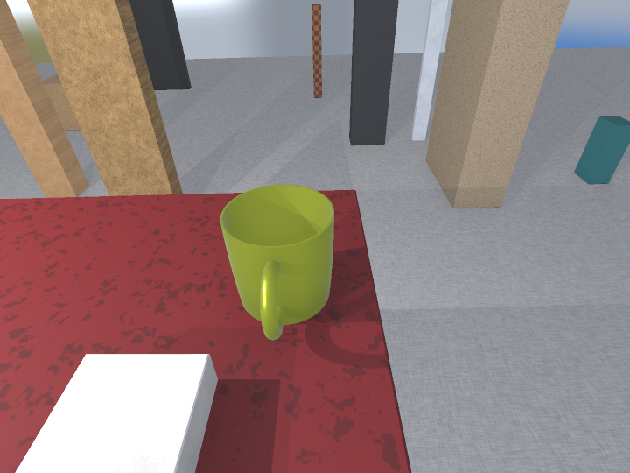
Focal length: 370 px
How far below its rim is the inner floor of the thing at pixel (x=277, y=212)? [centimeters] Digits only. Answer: 7.7
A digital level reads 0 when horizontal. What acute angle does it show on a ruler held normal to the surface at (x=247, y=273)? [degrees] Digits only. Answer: 2
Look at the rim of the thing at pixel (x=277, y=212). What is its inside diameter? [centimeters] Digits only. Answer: 7.8
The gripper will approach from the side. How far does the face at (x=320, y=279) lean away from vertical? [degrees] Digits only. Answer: 3
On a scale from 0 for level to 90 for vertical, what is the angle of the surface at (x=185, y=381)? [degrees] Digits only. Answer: 0
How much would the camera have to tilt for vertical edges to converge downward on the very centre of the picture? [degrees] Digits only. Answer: 53
